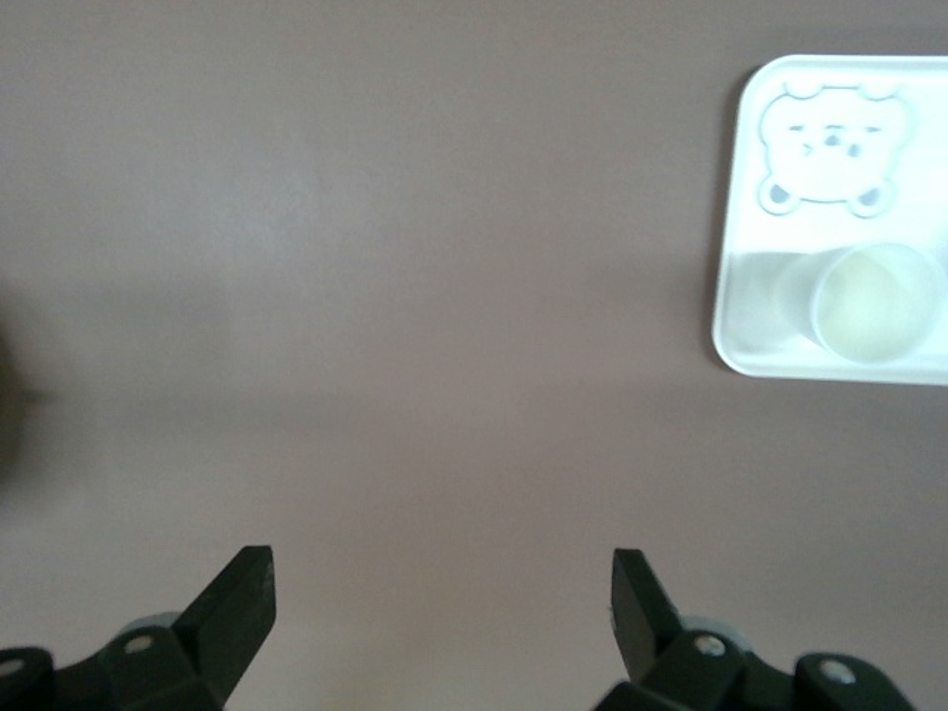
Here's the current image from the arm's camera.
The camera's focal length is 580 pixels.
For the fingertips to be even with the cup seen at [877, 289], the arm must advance 23.0 cm.
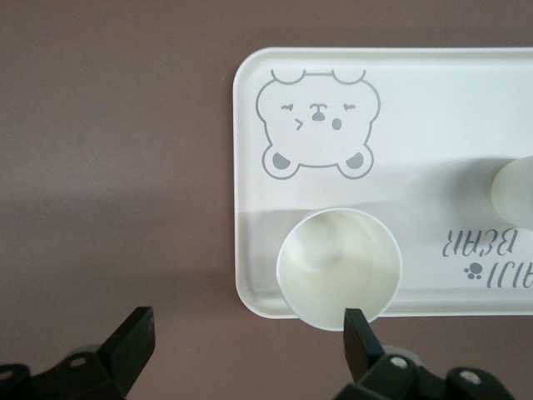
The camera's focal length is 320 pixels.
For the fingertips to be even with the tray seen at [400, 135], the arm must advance 11.8 cm.
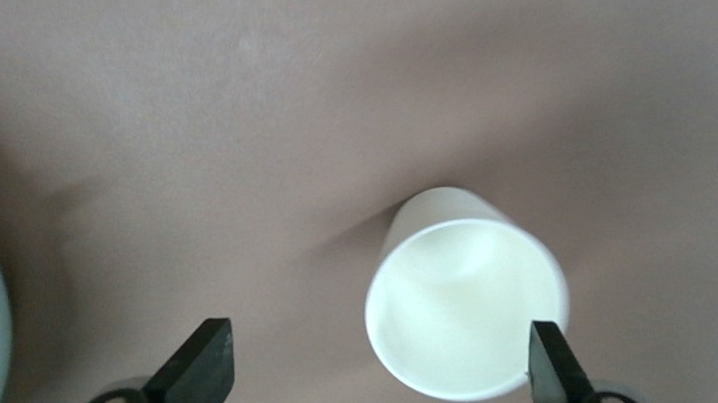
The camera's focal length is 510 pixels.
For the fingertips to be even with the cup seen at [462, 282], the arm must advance 10.7 cm.
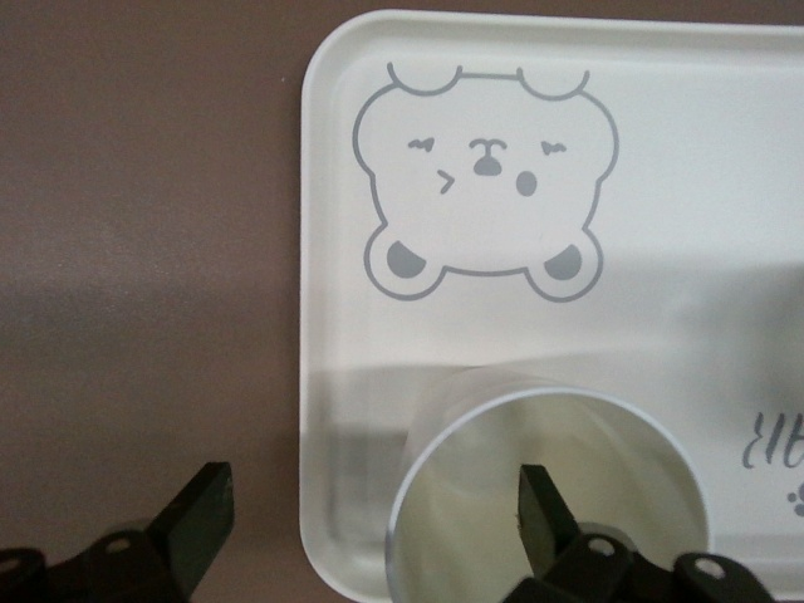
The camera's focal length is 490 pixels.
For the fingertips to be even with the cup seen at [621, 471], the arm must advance 1.1 cm.
